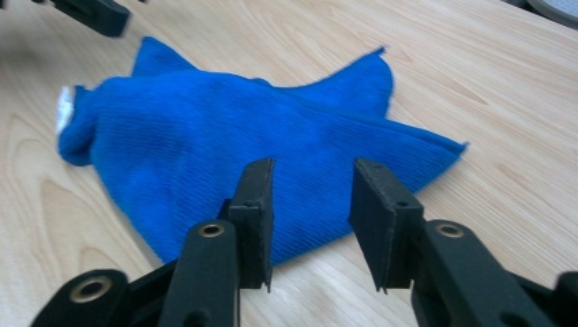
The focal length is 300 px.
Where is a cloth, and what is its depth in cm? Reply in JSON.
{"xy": [206, 136], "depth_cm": 16.0}
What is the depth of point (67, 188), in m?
0.174
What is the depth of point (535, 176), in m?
0.193
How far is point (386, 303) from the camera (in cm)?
14.3
